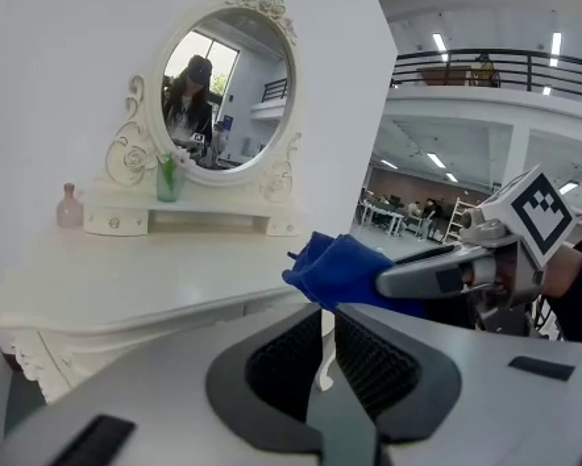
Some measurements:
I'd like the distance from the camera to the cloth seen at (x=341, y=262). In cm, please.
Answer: roughly 19 centimeters
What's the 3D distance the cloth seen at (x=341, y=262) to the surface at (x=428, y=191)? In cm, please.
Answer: roughly 562 centimeters
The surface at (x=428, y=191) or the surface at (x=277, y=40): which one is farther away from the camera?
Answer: the surface at (x=428, y=191)
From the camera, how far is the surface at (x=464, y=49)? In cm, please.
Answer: roughly 155 centimeters
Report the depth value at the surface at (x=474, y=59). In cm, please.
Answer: roughly 152 centimeters
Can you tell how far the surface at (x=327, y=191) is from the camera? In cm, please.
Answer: roughly 100 centimeters
